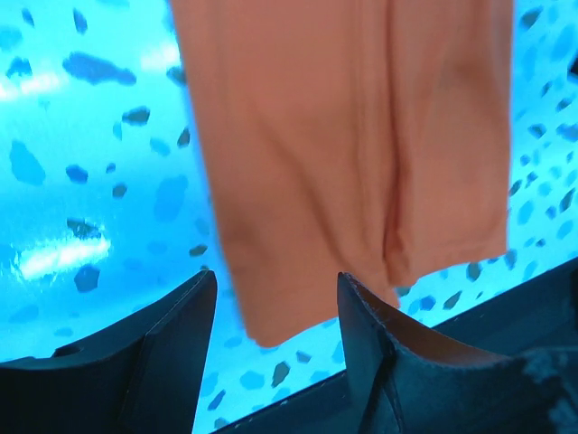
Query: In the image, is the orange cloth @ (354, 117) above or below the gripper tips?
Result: above
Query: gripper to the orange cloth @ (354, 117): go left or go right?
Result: right
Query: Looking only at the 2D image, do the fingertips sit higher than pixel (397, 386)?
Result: yes
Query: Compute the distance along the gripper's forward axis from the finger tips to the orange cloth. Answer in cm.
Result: 11.0 centimeters
